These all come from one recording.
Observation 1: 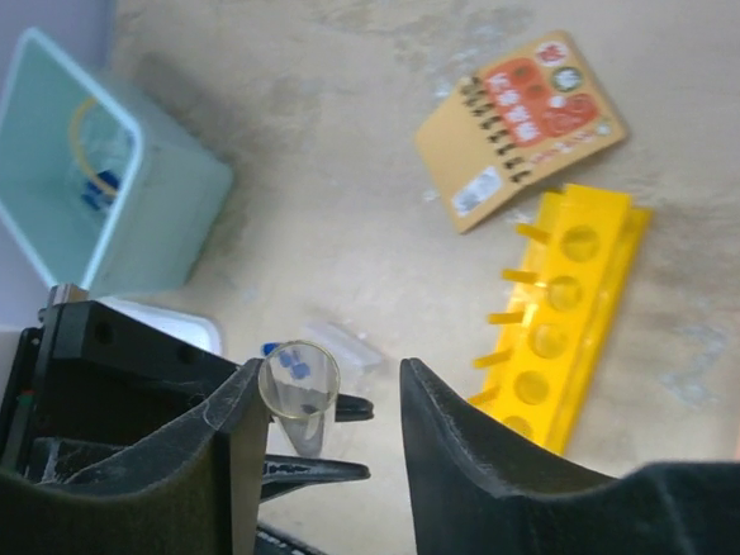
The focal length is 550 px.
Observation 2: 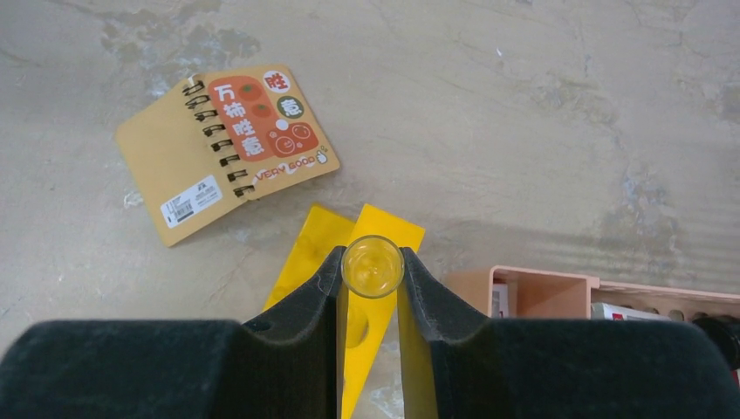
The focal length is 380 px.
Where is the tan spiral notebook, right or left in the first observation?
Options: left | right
right
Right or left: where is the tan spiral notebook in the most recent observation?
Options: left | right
left
